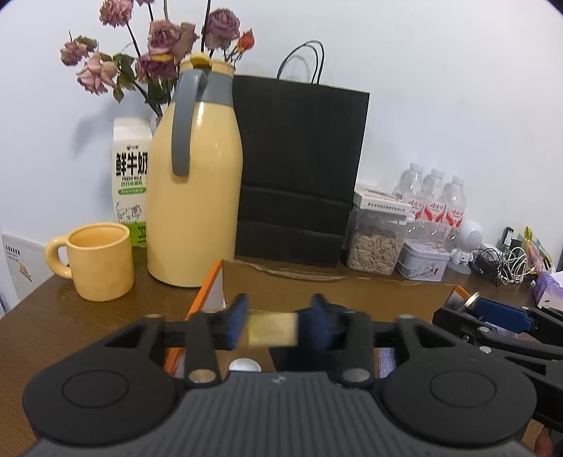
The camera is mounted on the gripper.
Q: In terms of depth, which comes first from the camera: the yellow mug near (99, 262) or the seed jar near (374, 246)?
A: The yellow mug
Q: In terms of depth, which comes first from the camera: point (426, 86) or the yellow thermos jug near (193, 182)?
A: The yellow thermos jug near (193, 182)
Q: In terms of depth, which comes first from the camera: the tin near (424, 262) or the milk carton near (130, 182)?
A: The milk carton
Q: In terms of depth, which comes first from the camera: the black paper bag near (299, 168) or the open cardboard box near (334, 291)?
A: The open cardboard box
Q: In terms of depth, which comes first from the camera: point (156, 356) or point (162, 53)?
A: Point (156, 356)
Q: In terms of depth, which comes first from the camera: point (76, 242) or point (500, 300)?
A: Point (76, 242)
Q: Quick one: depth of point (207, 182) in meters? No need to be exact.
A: 0.31 metres
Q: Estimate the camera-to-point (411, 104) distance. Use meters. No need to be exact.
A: 0.49 metres
